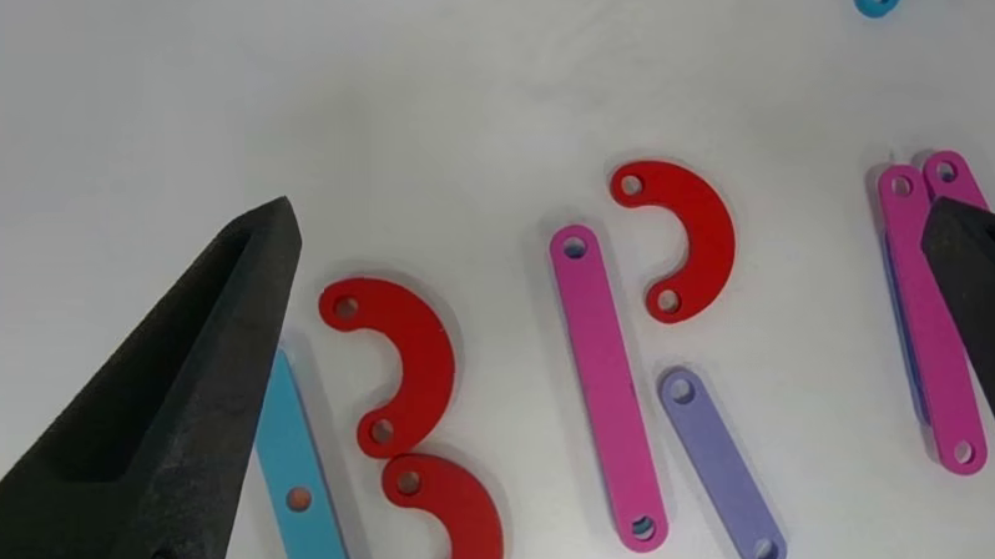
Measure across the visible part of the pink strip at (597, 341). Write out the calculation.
Real size ≈ 13.2 cm
Endpoints: (569, 226), (648, 551)
Size in pixels = √((648 - 569)² + (551 - 226)²) = 334 px
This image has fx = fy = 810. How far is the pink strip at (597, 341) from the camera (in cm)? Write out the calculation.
Distance from the camera = focal length × real size / size in pixels = 810 × 13.2 / 334 = 32.0 cm
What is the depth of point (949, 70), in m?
0.361
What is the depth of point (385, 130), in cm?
33.6
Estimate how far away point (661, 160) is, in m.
0.343
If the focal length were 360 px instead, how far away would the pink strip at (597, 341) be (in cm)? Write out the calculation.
Distance from the camera = focal length × real size / size in pixels = 360 × 13.2 / 334 = 14.2 cm
